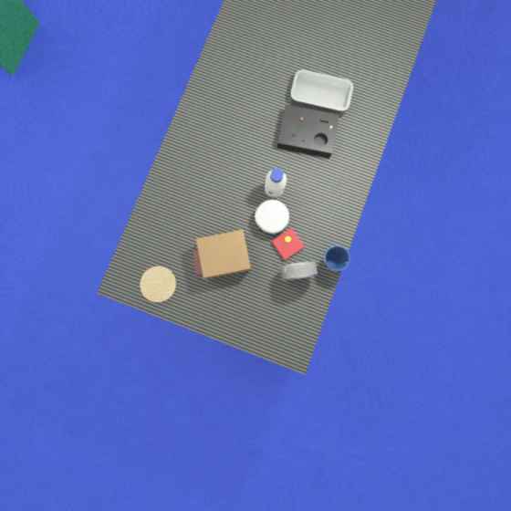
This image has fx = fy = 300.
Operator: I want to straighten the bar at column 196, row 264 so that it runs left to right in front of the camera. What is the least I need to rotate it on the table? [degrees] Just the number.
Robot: 81
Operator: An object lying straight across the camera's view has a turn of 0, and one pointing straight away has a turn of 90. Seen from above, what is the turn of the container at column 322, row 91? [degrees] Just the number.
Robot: 14
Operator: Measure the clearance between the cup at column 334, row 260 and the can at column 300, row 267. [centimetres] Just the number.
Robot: 2.1
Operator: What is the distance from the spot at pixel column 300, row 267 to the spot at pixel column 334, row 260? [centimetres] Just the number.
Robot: 12.7
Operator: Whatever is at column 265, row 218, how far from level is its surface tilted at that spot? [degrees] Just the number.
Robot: 0
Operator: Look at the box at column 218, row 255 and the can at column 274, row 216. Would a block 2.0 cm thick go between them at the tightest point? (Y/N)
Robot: Y
